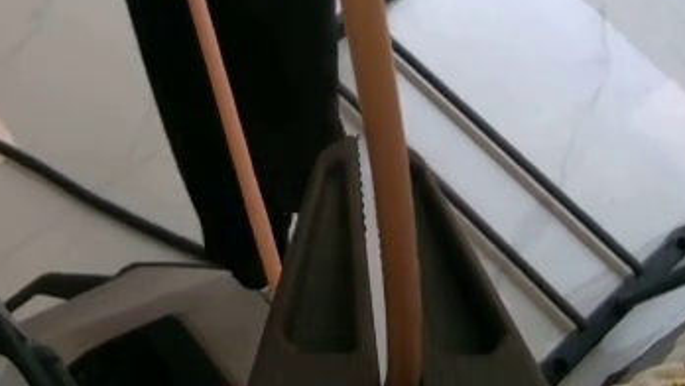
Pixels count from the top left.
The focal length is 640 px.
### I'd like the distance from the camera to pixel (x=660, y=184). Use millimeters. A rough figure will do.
1161 millimeters

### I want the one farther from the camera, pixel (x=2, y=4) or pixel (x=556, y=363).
Pixel (x=2, y=4)

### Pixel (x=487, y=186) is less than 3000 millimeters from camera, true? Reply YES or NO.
YES

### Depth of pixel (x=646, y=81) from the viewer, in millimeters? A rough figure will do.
1226 millimeters

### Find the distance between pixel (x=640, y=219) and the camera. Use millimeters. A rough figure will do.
1139 millimeters

